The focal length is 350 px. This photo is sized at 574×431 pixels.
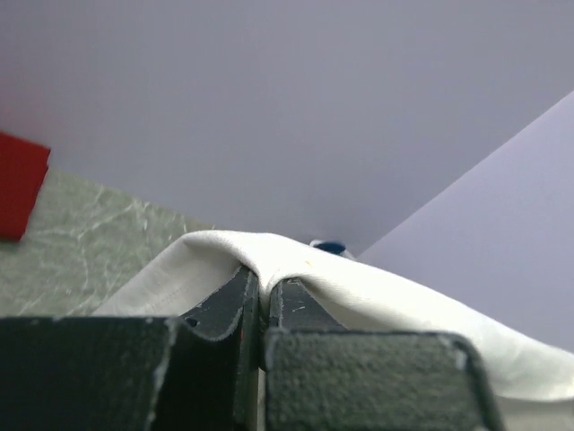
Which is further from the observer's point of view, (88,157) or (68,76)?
(88,157)

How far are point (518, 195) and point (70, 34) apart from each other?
998 millimetres

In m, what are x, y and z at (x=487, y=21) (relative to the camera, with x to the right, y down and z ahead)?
(0.398, -0.388, 0.685)

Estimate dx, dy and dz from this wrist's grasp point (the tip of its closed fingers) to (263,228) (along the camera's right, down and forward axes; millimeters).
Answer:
(-57, 12, 835)

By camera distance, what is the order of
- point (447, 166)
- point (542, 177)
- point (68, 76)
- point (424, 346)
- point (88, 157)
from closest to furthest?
1. point (424, 346)
2. point (68, 76)
3. point (88, 157)
4. point (542, 177)
5. point (447, 166)

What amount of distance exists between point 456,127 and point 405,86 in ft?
0.688

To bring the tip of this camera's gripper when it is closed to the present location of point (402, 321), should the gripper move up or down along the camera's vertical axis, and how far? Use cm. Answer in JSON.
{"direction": "down", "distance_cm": 2.4}

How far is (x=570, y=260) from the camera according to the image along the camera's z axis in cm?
73.9

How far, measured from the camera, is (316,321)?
78 millimetres

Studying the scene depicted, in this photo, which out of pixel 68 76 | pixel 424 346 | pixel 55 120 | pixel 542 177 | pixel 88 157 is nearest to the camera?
pixel 424 346

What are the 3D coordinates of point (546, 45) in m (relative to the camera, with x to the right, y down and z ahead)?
(0.565, -0.373, 0.752)

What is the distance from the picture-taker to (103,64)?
23.40 inches

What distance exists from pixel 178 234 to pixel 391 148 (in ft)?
1.833

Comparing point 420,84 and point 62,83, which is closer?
point 62,83

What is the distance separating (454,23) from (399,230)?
59.4cm

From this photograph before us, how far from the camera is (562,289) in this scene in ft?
2.411

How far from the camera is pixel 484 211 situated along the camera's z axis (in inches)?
35.97

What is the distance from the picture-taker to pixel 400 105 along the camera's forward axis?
78.6 cm

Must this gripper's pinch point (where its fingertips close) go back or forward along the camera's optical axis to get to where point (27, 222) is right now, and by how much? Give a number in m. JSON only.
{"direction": "forward", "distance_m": 0.404}

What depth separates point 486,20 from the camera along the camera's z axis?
68.4cm

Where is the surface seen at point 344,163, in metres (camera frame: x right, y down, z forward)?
(0.148, -0.134, 0.878)

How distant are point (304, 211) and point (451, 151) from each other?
421 mm

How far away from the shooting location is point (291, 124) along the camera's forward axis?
2.501ft

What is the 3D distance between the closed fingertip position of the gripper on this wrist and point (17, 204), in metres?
0.586

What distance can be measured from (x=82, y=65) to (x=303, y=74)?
39.4 centimetres

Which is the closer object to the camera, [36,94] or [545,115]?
[36,94]

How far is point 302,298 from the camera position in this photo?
0.094m
